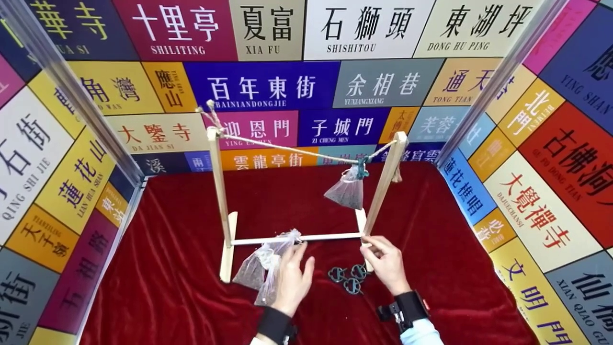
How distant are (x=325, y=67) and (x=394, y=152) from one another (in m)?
0.371

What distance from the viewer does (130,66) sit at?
0.662 m

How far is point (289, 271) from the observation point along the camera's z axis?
0.548m

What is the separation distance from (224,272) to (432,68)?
0.857m

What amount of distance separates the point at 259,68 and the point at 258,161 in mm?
391

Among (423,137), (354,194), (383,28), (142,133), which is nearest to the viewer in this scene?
(354,194)

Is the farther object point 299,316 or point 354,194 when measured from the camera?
point 299,316

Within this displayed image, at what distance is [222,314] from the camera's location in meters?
0.661

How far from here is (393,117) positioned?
0.890 m

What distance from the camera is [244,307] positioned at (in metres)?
0.673

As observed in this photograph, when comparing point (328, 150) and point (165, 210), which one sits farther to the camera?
point (328, 150)

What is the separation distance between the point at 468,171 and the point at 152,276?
3.693 feet

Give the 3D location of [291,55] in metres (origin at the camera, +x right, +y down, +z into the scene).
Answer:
(-0.024, -0.316, 0.662)

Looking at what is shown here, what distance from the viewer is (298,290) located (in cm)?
53.2

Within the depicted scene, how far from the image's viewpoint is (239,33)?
605 mm

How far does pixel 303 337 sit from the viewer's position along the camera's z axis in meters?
0.629

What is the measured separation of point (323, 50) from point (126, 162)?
0.781m

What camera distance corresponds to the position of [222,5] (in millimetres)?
554

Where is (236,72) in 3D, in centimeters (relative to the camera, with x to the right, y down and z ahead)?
(-17.7, -28.6, 69.4)

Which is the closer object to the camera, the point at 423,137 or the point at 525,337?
the point at 525,337

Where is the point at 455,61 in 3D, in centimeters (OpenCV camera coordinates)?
(45.7, -33.8, 74.4)

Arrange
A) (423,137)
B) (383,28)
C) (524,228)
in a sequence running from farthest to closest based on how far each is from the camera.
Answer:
(423,137)
(524,228)
(383,28)

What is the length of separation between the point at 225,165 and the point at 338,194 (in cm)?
56.8
